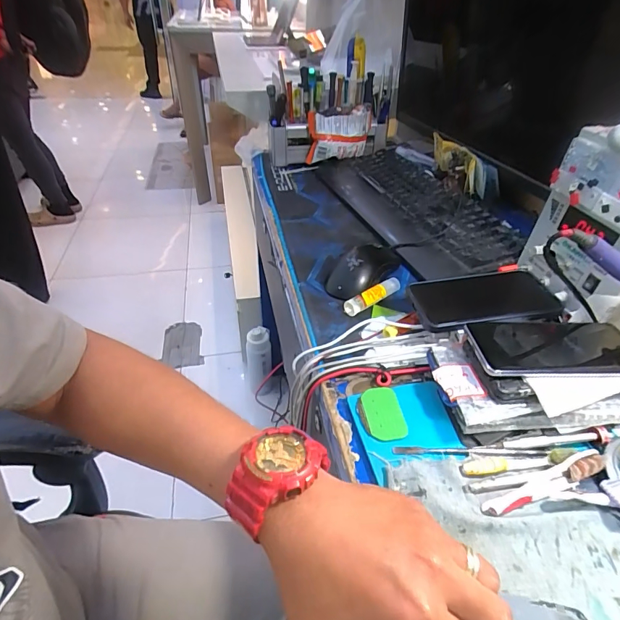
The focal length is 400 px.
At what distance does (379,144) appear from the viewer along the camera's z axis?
37.02 inches

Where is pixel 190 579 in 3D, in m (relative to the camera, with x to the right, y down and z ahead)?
(-0.133, 0.300, 0.447)

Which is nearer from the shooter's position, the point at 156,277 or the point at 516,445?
the point at 516,445

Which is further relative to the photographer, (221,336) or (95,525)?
(221,336)

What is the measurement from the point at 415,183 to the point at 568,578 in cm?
63.3

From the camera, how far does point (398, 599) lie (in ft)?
0.674

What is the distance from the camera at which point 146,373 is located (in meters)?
0.329

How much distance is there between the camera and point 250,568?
0.463 metres

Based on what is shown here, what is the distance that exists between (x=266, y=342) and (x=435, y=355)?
3.070 ft

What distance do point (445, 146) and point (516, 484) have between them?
2.241 feet

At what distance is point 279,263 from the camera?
0.712 m

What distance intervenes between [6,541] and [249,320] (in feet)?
3.608

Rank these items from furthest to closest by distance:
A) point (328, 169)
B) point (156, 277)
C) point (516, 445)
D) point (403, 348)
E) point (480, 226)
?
1. point (156, 277)
2. point (328, 169)
3. point (480, 226)
4. point (403, 348)
5. point (516, 445)

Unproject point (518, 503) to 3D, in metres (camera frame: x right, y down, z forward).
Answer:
(0.163, 0.152, 0.315)

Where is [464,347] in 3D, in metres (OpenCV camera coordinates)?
(0.156, 0.038, 0.406)

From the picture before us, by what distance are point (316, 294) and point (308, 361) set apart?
0.114m

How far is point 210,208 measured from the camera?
9.231ft

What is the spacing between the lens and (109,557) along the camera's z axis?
1.457 feet

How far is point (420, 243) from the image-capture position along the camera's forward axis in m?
0.603

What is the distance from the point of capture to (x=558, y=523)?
0.307 meters

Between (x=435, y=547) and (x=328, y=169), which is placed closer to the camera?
(x=435, y=547)

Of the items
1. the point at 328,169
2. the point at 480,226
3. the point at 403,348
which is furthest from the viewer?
the point at 328,169

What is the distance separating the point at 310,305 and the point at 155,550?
34.2cm
